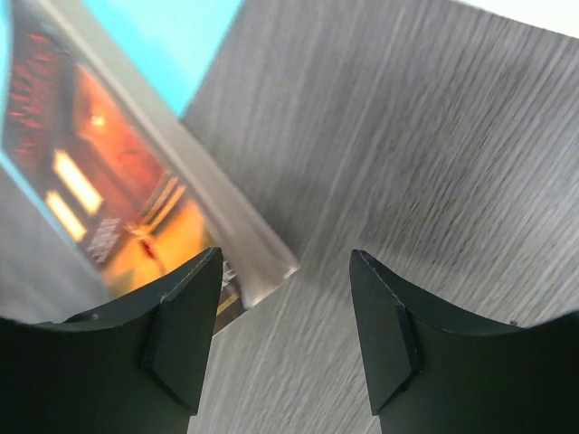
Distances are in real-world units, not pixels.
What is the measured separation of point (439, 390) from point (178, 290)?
2.65 inches

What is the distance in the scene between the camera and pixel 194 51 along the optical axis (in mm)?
170

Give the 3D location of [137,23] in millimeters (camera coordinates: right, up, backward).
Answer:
(-78, 99, -180)

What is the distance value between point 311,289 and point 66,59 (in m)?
0.170

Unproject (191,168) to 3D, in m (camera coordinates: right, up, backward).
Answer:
(-0.049, 0.023, -0.173)

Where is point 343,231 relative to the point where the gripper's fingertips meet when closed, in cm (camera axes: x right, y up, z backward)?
(2.7, 1.1, -1.3)

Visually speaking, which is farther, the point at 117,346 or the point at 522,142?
the point at 522,142

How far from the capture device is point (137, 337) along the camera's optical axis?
0.229 ft

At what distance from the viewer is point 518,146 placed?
0.122 metres

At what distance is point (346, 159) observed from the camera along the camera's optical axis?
152 mm

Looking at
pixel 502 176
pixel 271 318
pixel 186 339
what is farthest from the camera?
pixel 271 318

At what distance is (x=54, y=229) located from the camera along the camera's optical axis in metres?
0.273

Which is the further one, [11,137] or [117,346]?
[11,137]

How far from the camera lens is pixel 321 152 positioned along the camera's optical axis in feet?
0.511

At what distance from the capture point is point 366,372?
12.1cm

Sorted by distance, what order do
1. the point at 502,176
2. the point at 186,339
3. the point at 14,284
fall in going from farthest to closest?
the point at 14,284 > the point at 502,176 > the point at 186,339

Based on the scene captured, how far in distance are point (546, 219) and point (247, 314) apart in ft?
0.499

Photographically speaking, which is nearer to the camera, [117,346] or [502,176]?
[117,346]

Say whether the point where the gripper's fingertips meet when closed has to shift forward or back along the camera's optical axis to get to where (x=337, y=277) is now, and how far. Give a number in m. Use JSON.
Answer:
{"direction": "forward", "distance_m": 0.021}

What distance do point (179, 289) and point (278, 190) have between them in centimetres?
8.5

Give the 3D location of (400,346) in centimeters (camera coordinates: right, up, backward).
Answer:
(2.6, -3.1, -8.3)

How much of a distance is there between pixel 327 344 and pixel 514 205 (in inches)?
4.36

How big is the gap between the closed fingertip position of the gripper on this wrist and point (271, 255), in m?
0.024

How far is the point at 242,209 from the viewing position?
0.180 m

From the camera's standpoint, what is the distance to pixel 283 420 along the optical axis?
218 millimetres

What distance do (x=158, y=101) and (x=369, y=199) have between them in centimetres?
12.0

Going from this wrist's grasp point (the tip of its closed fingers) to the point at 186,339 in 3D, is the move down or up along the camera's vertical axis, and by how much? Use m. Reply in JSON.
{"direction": "down", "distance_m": 0.018}
